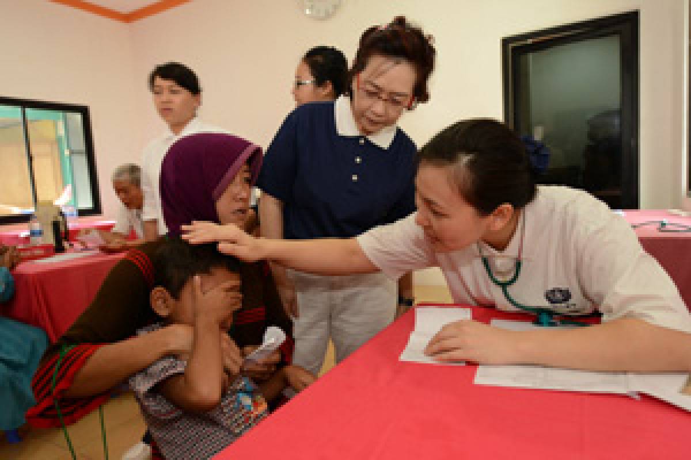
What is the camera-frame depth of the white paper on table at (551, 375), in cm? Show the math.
Edge pixels: (474, 379), (635, 393)
True size across the view ≈ 25.1 cm
Size in pixels = √((635 - 474)² + (393 - 379)²) = 162 px
Focal length ≈ 440 px
Distance from the camera = focal length · true size / size in pixels = 440 · 25.1 / 162 = 68.2 cm
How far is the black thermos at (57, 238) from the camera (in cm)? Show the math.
Edge pixels: (56, 219), (60, 252)
True size across the view ≈ 20.9 cm
Size in pixels = √((60 - 56)² + (252 - 219)²) = 33 px
Distance from the camera = focal length · true size / size in pixels = 440 · 20.9 / 33 = 278.7 cm
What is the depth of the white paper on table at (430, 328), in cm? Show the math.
Edge pixels: (399, 360), (470, 309)
True size across the view ≈ 19.0 cm
Size in pixels = √((470 - 399)² + (360 - 309)²) = 87 px
Distance from the camera = focal length · true size / size in pixels = 440 · 19.0 / 87 = 96.1 cm
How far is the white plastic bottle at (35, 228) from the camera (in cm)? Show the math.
Edge pixels: (34, 216), (36, 244)
True size across the view ≈ 18.4 cm
Size in pixels = √((36 - 34)² + (244 - 216)²) = 28 px
Distance from the camera = focal length · true size / size in pixels = 440 · 18.4 / 28 = 289.1 cm
